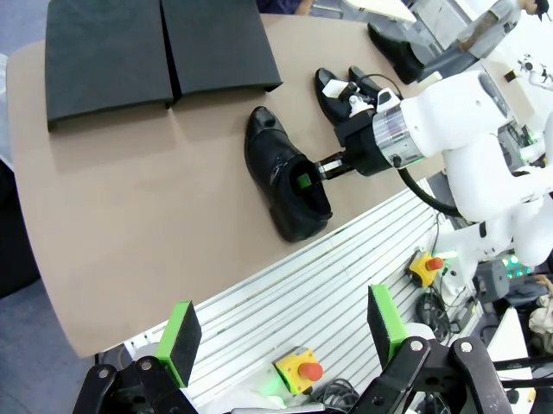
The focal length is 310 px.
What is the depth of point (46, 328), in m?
0.97
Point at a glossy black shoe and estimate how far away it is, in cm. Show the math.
Pixel: (282, 180)
Opposite edges: (257, 185), (309, 160)
Span in the image = sqrt((309 - 257)**2 + (185 - 160)**2) = 58 px
True span ~ 10.4 cm
Depth = focal length * true span / span in the image = 310 * 10.4 / 58 = 55.6 cm
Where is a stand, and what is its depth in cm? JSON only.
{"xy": [156, 52], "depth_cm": 46.1}
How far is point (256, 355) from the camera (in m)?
0.60
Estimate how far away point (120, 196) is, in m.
0.45
